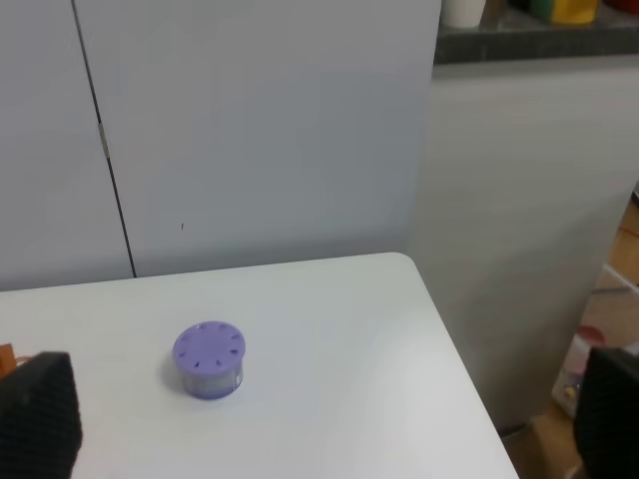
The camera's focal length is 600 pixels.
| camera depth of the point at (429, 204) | 37 in |
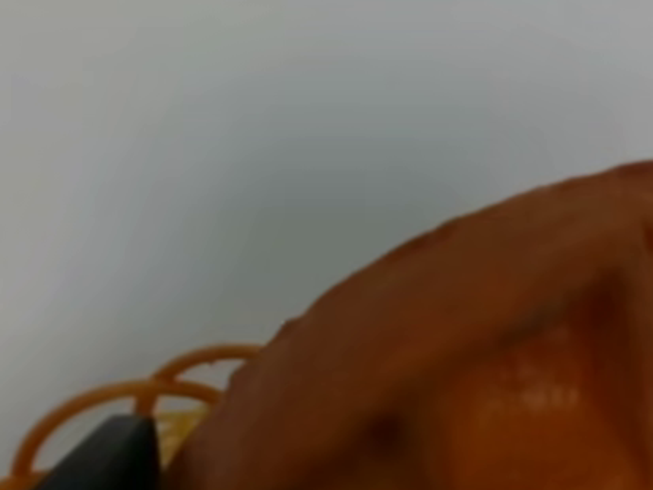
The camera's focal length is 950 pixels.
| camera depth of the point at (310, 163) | 10 in |
